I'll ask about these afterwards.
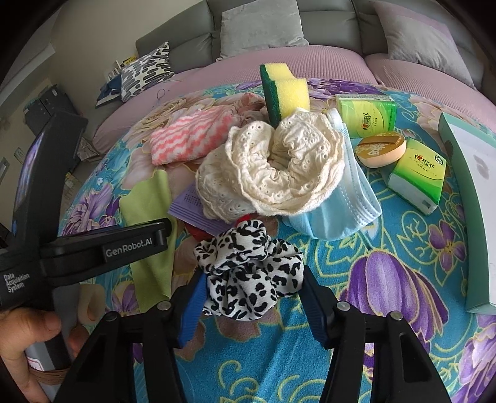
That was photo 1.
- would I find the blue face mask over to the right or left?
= right
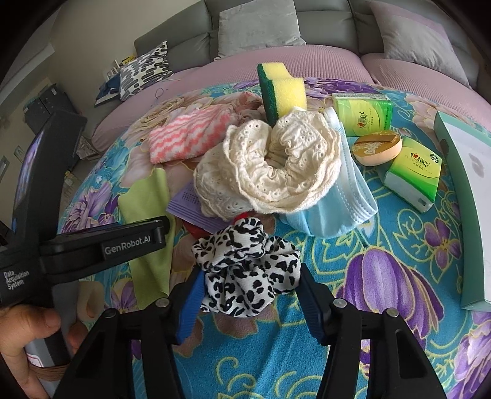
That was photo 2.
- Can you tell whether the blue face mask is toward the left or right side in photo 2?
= right
